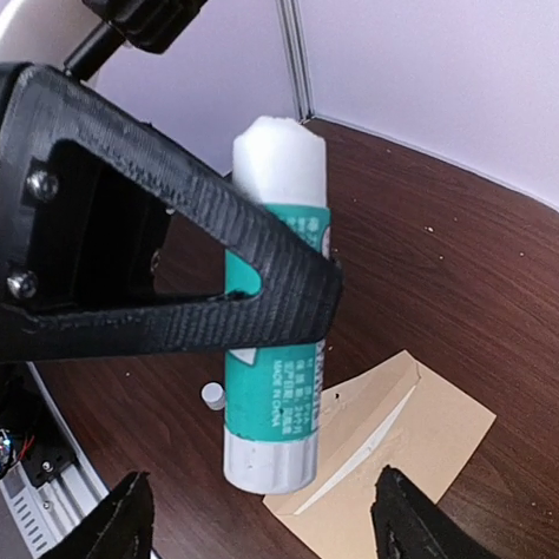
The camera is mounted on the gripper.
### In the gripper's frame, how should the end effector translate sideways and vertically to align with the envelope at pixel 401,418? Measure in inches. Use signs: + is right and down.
+5.6, +7.4

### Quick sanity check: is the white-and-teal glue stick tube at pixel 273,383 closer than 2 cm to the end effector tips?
No

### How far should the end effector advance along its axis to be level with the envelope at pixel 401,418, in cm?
22.1

